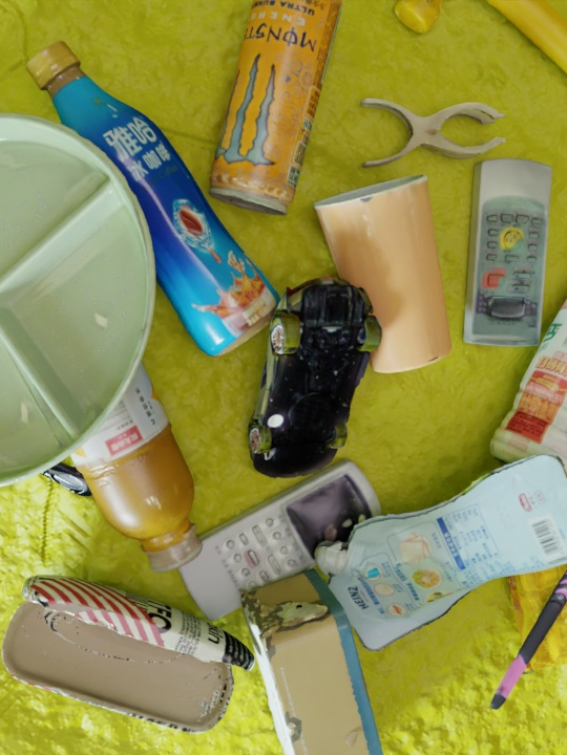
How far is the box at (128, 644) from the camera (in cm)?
64.9
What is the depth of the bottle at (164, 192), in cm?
62.2
